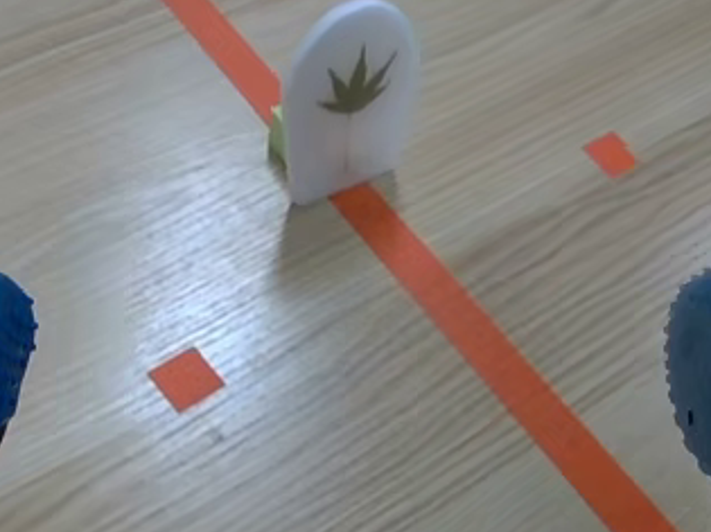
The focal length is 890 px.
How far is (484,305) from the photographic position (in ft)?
1.15

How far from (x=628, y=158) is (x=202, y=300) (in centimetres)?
20.5

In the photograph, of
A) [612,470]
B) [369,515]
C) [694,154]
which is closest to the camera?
[369,515]

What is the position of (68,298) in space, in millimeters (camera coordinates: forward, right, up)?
(323, -107, -12)

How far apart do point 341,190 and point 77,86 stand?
127 millimetres

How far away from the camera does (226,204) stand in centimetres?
36.0

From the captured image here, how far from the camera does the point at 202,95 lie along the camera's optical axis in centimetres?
39.1

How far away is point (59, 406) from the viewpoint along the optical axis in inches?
11.79

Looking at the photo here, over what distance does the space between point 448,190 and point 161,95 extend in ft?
0.43

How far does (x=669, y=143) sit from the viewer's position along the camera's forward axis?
417 millimetres

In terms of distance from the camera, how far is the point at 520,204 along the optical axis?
0.38 metres

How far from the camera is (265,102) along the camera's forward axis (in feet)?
1.29

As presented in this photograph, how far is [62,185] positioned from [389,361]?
15.0cm

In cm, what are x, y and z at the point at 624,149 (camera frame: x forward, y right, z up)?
(41.0, 12.0, 5.2)

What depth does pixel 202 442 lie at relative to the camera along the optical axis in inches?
11.84

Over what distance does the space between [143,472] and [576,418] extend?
0.512ft

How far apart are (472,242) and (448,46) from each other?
4.60 inches

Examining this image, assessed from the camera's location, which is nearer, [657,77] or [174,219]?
[174,219]

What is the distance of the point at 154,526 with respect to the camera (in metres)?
0.28

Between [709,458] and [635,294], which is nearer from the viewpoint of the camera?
[709,458]

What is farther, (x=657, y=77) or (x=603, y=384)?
(x=657, y=77)

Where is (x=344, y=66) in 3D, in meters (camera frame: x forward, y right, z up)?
(0.314, -0.004, 0.071)

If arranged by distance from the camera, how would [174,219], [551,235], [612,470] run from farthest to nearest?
[551,235], [174,219], [612,470]
